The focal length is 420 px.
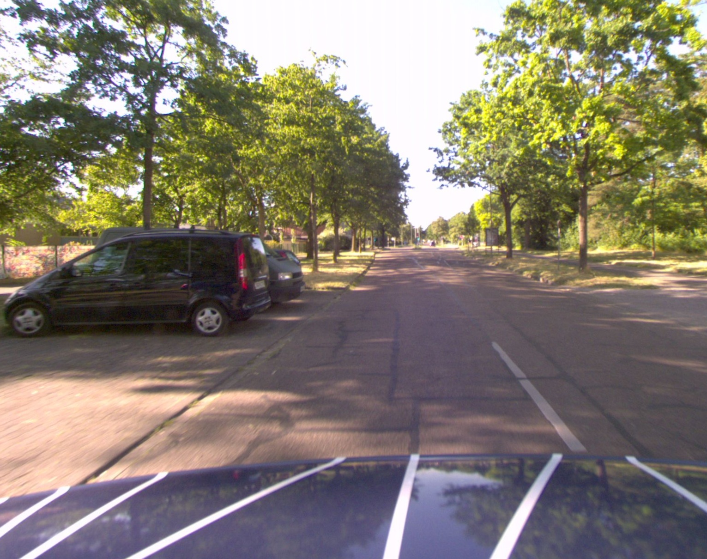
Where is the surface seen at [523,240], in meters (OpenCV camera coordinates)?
(25.18, -5.63, 58.02)

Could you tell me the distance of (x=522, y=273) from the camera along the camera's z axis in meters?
22.0

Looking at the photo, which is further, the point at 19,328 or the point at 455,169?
the point at 455,169

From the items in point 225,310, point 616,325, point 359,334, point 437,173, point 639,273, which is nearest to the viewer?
point 225,310

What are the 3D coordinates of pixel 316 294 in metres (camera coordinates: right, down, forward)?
(-1.06, 0.46, 14.35)

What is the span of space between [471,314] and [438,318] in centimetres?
88

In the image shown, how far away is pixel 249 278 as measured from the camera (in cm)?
785

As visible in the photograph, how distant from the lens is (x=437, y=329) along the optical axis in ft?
27.4

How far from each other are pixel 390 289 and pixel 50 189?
48.0ft

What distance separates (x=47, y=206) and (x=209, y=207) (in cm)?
1649

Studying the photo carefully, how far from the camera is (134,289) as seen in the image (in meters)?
7.64

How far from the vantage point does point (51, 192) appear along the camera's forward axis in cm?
1995

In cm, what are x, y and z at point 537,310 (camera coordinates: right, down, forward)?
(492, 83, 1058)

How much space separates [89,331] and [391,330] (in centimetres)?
507

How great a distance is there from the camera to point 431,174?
32706 mm

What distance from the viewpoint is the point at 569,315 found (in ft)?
32.7

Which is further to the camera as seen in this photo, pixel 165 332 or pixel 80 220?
pixel 80 220

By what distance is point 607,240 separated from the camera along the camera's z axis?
38536mm

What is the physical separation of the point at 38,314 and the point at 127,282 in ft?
5.04

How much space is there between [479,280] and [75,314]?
15.5 metres

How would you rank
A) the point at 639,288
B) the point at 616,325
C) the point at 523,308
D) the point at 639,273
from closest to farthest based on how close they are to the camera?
1. the point at 616,325
2. the point at 523,308
3. the point at 639,288
4. the point at 639,273

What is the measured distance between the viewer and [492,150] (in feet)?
104

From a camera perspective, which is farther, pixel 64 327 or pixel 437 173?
pixel 437 173
